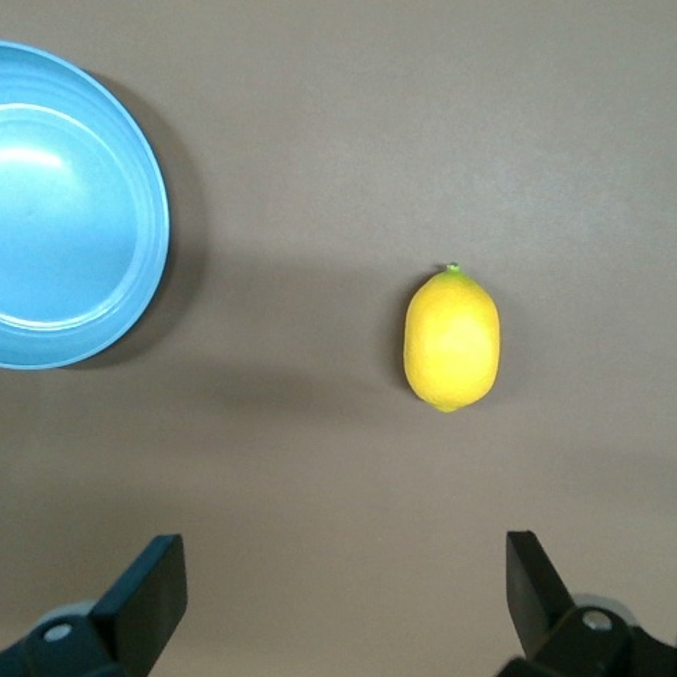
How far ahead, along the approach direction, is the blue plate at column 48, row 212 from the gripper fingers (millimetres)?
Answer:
approximately 206 mm
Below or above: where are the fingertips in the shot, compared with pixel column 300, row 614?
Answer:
above
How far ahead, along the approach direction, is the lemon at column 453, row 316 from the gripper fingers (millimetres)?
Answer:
approximately 159 mm
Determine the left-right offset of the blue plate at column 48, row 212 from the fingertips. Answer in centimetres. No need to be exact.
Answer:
left 20 cm
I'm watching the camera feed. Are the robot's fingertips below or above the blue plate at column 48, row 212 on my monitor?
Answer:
below
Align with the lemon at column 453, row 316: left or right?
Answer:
right
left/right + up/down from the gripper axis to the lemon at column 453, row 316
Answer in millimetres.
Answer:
right 53 mm, then up 56 mm
